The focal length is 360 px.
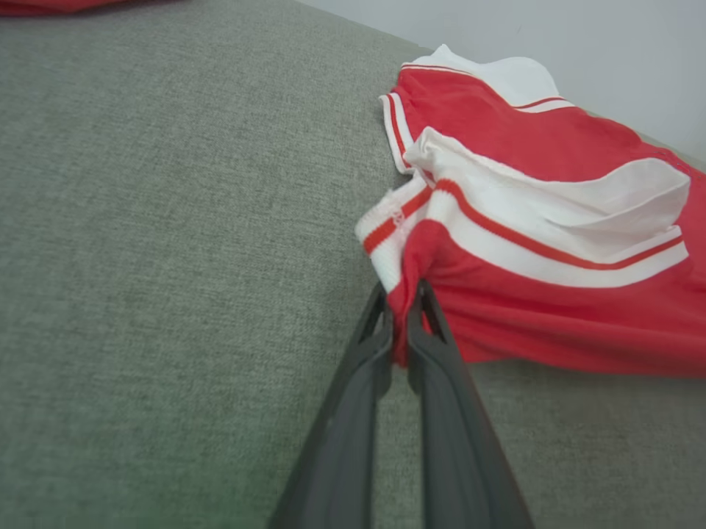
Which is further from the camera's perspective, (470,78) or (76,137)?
(470,78)

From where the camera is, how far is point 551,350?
121mm

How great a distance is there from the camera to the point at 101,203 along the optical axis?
12.6 centimetres

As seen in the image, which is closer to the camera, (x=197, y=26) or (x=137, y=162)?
(x=137, y=162)

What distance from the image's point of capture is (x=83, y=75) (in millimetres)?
160

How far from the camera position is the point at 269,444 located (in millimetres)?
99

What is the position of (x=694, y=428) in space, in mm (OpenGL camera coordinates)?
(142, -69, -132)

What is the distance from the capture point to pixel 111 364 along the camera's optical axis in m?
0.102

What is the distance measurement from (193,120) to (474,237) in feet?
0.417

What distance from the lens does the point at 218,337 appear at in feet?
0.365

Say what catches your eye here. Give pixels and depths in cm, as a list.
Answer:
- white sleeve [556,213]: 14.4 cm

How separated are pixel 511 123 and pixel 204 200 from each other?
0.623ft

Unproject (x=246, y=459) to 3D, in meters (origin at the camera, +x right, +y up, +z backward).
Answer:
(-0.027, -0.051, -0.097)

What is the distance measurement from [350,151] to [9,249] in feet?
0.409

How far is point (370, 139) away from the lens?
0.587 ft

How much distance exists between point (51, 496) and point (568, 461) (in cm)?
14.4

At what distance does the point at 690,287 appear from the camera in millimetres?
160

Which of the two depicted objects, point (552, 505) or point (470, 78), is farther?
point (470, 78)
